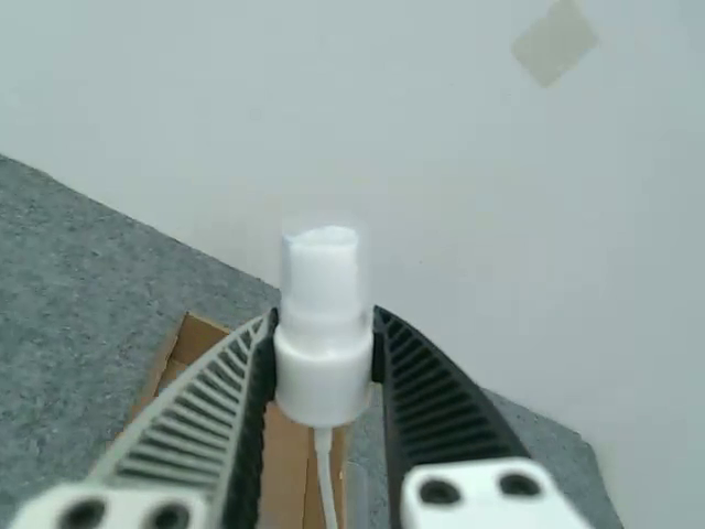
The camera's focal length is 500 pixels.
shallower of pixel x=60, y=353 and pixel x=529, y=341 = Pixel x=60, y=353.
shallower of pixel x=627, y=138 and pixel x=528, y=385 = Pixel x=627, y=138.
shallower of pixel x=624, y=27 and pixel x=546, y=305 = Pixel x=624, y=27.
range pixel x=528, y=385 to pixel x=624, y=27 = 494 millimetres.
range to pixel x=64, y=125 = 533 millimetres.
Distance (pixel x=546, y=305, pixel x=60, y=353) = 557 millimetres.
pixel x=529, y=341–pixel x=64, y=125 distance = 633 millimetres.
